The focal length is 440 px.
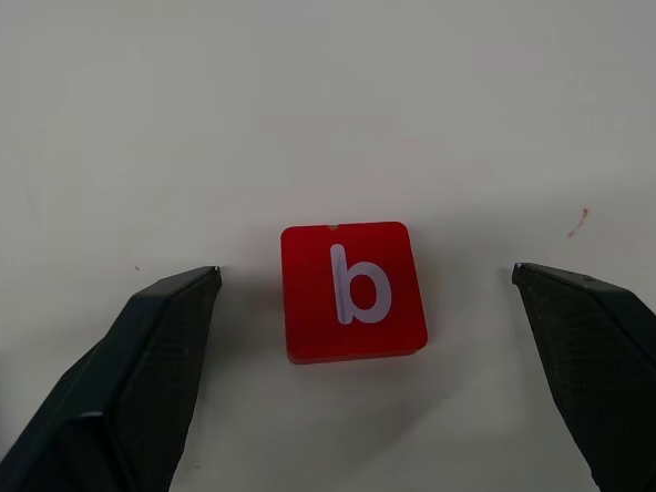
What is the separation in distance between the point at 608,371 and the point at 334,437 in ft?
0.193

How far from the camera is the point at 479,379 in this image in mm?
108

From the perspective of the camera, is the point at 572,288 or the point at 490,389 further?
the point at 490,389

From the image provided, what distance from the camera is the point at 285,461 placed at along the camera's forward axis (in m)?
0.097

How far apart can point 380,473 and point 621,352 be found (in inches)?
2.25

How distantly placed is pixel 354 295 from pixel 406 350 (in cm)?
1.7

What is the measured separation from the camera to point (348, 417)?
0.340 feet

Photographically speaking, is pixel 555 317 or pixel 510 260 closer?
pixel 555 317

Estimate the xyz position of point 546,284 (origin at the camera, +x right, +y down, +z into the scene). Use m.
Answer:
(0.045, 0.008, 0.090)

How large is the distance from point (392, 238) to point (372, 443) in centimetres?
4.8

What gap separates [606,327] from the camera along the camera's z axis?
0.070 meters

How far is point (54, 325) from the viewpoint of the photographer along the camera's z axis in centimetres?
10.4

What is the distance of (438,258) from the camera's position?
12.0 cm

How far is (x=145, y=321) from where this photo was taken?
0.227ft

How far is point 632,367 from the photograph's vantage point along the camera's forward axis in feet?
0.213

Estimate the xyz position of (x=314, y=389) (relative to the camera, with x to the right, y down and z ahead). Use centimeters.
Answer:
(-0.3, 3.5, 10.6)

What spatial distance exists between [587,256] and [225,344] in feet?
0.343

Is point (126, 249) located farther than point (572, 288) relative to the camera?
Yes

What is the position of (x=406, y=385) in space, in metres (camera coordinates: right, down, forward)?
(0.019, 0.034, 0.108)

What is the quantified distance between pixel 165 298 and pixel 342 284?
0.038 m

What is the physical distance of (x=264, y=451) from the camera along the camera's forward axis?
9.7 cm
